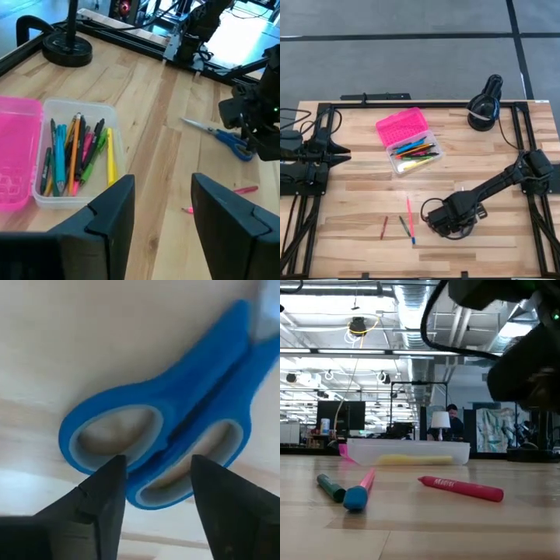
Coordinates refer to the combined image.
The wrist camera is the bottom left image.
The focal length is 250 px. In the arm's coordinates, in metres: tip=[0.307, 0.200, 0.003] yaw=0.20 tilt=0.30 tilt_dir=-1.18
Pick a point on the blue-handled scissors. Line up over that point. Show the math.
Blue-handled scissors: pixel (175, 438)
Spot straight below the gripper: (158, 459)
Error right in the picture ≈ 0.007 m
Error up in the picture ≈ 0.009 m
Picture right, in the arm's axes = (cos(yaw), sin(yaw)) = (cos(0.20), sin(0.20)) = (0.980, 0.199)
Picture up, in the arm's axes = (-sin(yaw), cos(yaw)) = (-0.199, 0.980)
Move = error right × picture right + error up × picture up = 0.007 × (0.980, 0.199) + 0.009 × (-0.199, 0.980) = (0.005, 0.010) m
Goal = tip + move = (0.307, 0.200) + (0.005, 0.010) = (0.312, 0.210) m
Length of the move = √(0.005² + 0.010²) = 0.011 m
Lined up to begin with (within 0.02 m)? 0.011 < 0.02, so yes
